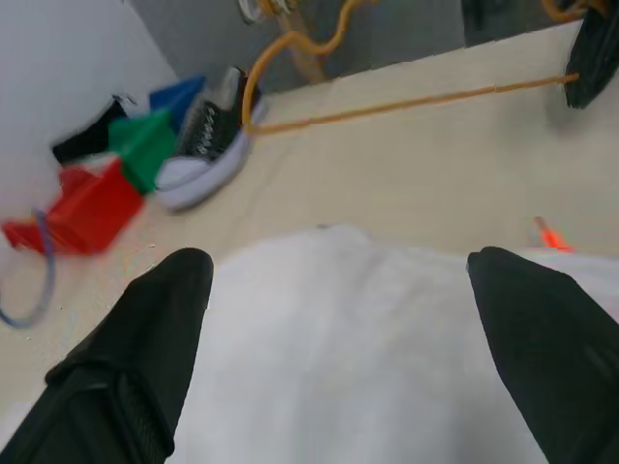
Operator: Determine whether point (580, 353) is located at a distance greater than 2.9 cm from the camera.
(A) No
(B) Yes
Robot: (B)
Operator: Give me the depth of point (567, 337).
(A) 12.5 cm
(B) 3.4 cm
(C) 6.5 cm
(D) 1.7 cm
Robot: (C)
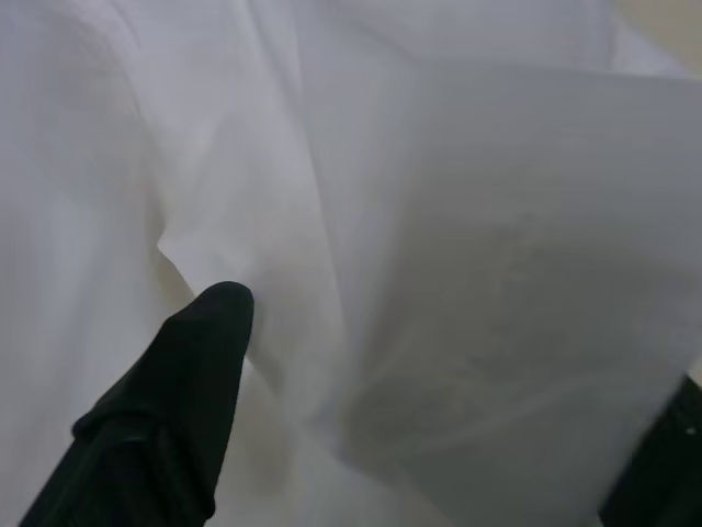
Operator: Determine whether point (188, 362) is located at a distance greater than 5 cm from the camera.
(A) Yes
(B) No
Robot: (A)
Operator: Give me the depth of point (275, 210).
(A) 10.4 cm
(B) 19.4 cm
Robot: (A)
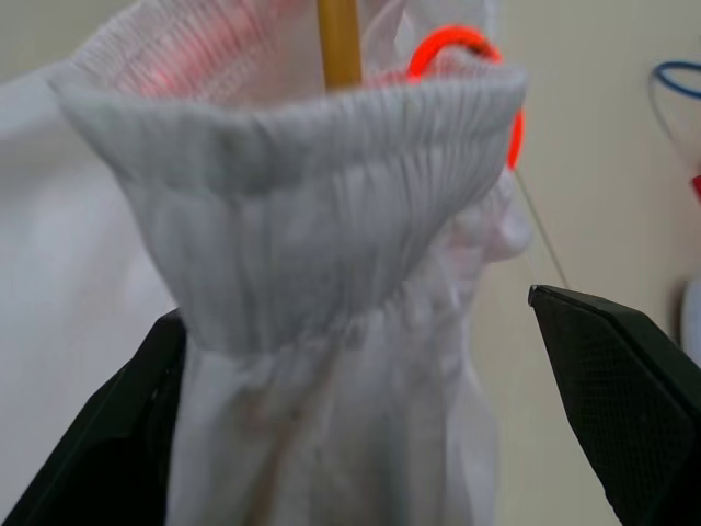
Operator: Determine whether point (357, 60) is located at a distance greater than 14 cm from the camera.
(A) No
(B) Yes
Robot: (A)
Operator: Give me the depth of point (272, 194).
(A) 4.6 cm
(B) 3.3 cm
(C) 6.5 cm
Robot: (C)
